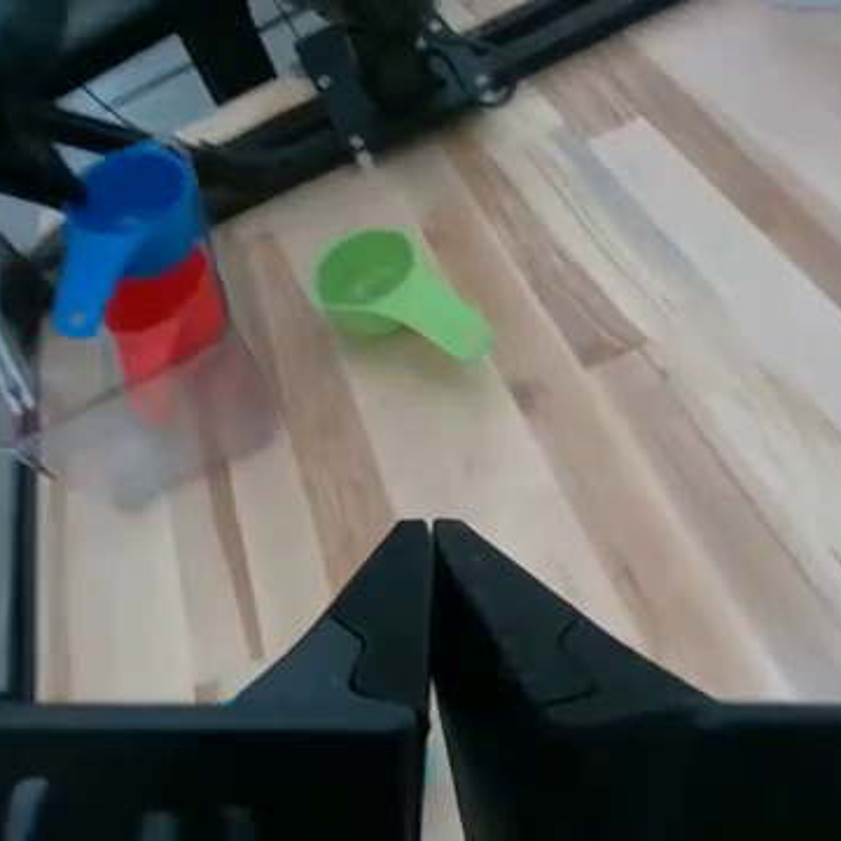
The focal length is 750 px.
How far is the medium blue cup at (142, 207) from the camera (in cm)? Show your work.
Physical span ≈ 10.5 cm
Opposite edges: (59, 279), (189, 169)
Apparent span = √((189 − 59)² + (279 − 169)²) = 170 px
Distance from the camera = focal length × physical span ÷ apparent span = 750 × 10.5 ÷ 170 = 46.3 cm
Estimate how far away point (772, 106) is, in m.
0.501
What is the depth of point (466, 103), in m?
0.587
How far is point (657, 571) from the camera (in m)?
0.358
